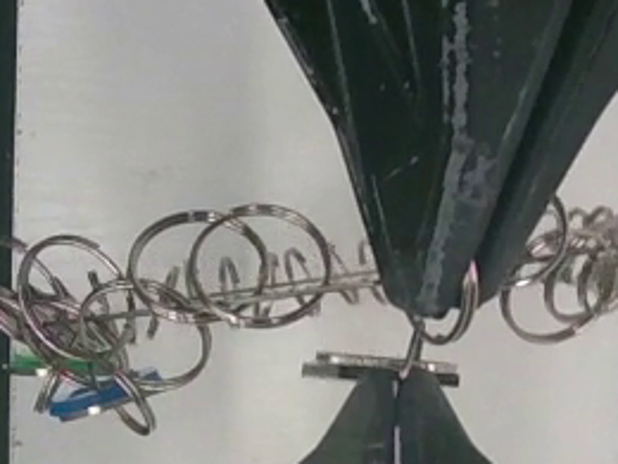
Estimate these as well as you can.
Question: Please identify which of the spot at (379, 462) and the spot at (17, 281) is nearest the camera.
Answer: Should be the spot at (379, 462).

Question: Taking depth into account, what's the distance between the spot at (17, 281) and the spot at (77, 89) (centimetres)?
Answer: The distance is about 6.7 centimeters.

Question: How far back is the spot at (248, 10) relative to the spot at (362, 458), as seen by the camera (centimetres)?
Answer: The gap is 23.3 centimeters.

